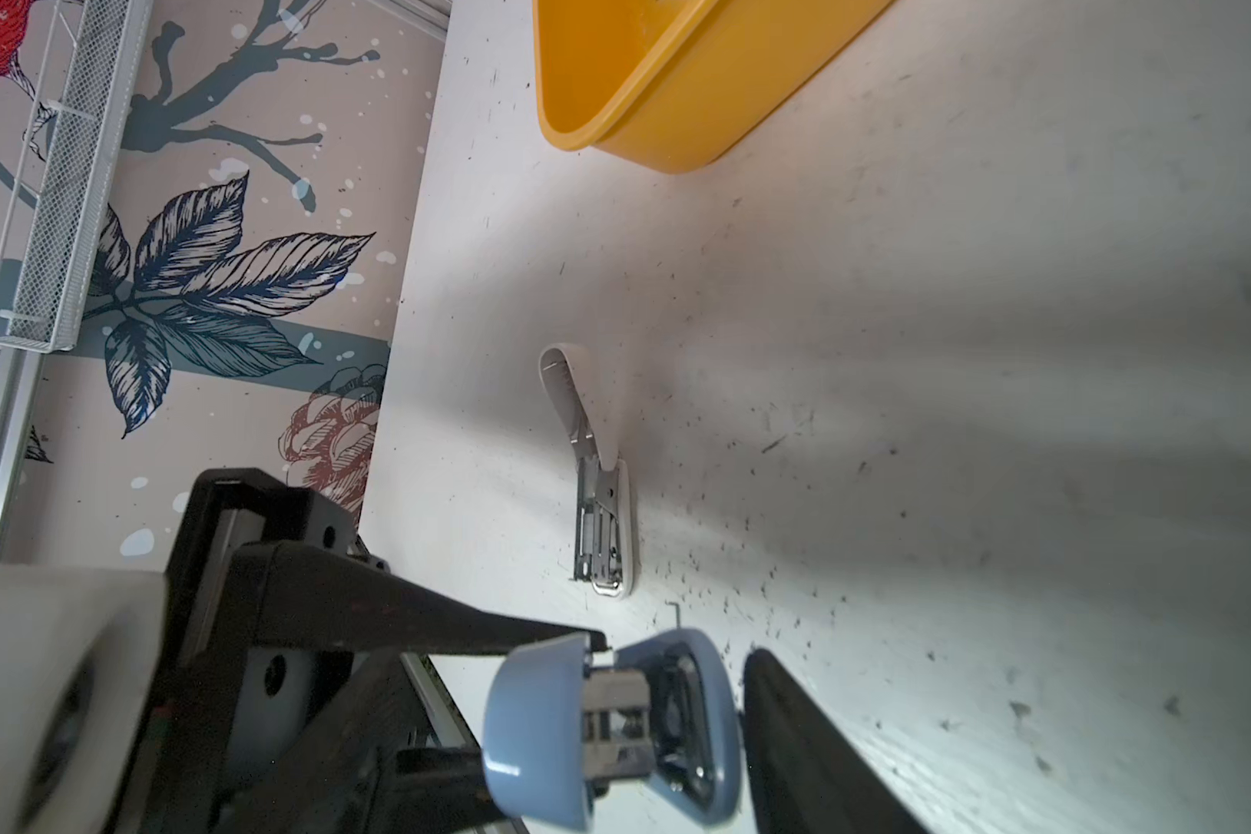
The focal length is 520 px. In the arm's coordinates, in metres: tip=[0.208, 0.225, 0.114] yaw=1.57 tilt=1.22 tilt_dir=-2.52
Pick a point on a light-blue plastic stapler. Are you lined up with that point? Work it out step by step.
Light-blue plastic stapler: pixel (536, 729)
Going straight down, the gripper lands at: (872, 650)
Offset right in the picture: about 0.007 m, ignoring height (the point only appears left of the landing spot because of the viewpoint)
Offset up in the picture: about -0.007 m
Picture right, in the arm's axes = (cos(yaw), sin(yaw)) = (cos(1.57), sin(1.57)) = (0.001, 1.000)
Picture up, in the arm's axes = (-sin(yaw), cos(yaw)) = (-1.000, 0.001)
Move = offset right * picture right + offset up * picture up = 0.007 * (0.001, 1.000) + (-0.007) * (-1.000, 0.001) = (0.007, 0.007) m
New position = tip + move = (0.208, 0.225) + (0.007, 0.007) = (0.215, 0.232) m
Distance to move = sqrt(0.007^2 + 0.007^2) = 0.010 m
Lined up (within 0.02 m)? 0.010 < 0.02, so yes
